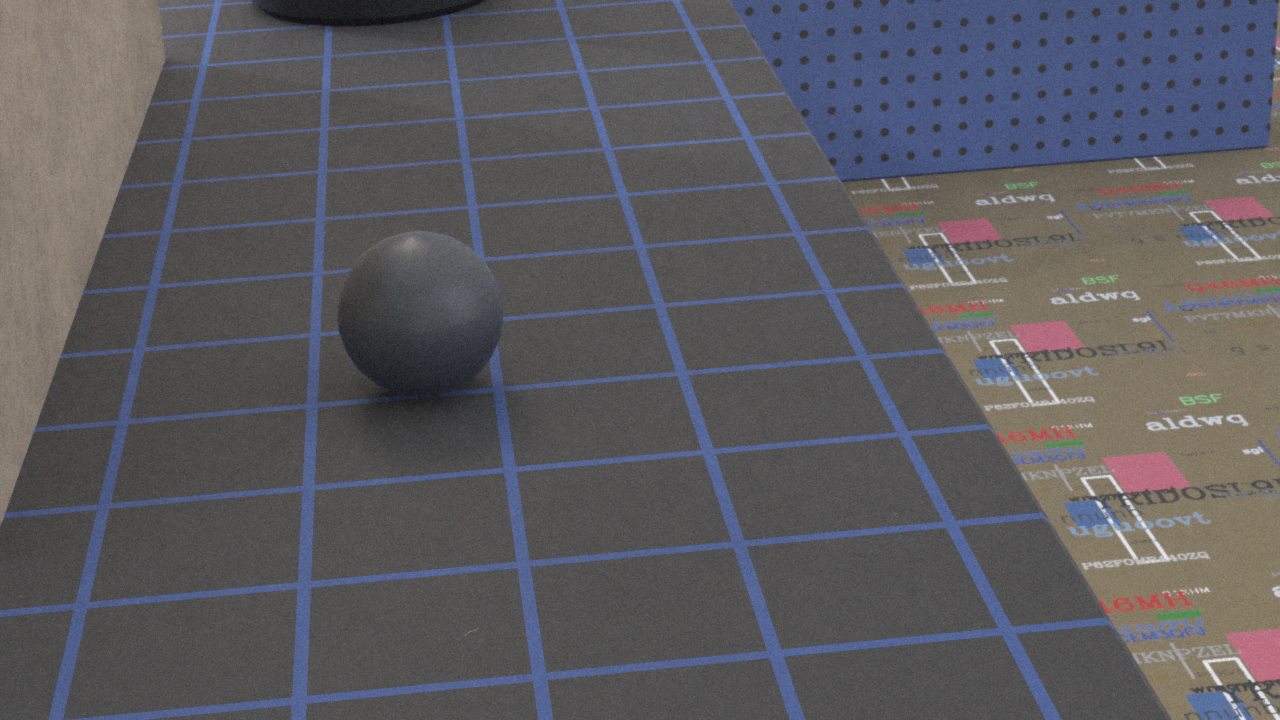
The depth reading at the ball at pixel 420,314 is 21in.
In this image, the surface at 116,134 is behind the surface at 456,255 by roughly 7in.
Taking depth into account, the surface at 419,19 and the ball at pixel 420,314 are 15in apart.
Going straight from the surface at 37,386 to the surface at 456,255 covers 4in.
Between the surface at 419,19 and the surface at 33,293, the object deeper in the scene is the surface at 419,19.
